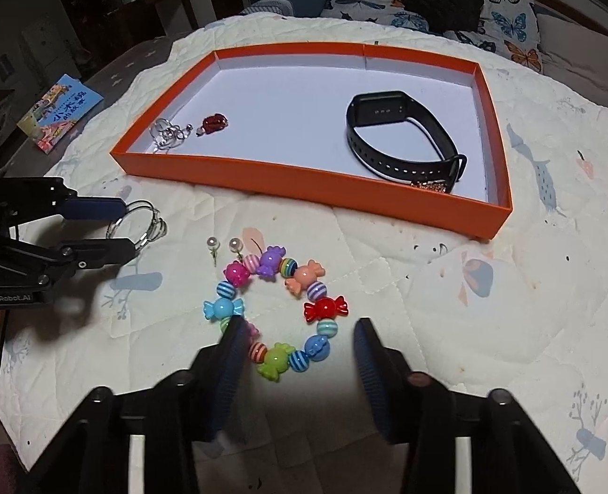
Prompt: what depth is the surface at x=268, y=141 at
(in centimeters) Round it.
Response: Roughly 21 centimeters.

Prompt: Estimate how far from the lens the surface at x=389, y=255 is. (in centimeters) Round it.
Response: Roughly 15 centimeters.

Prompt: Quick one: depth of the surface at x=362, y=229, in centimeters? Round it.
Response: Roughly 16 centimeters.

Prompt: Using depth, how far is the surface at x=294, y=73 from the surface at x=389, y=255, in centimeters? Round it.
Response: Roughly 23 centimeters.

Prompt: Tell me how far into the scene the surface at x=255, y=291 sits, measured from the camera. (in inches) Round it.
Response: Roughly 6 inches.

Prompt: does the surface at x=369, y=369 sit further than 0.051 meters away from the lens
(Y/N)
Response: Y.

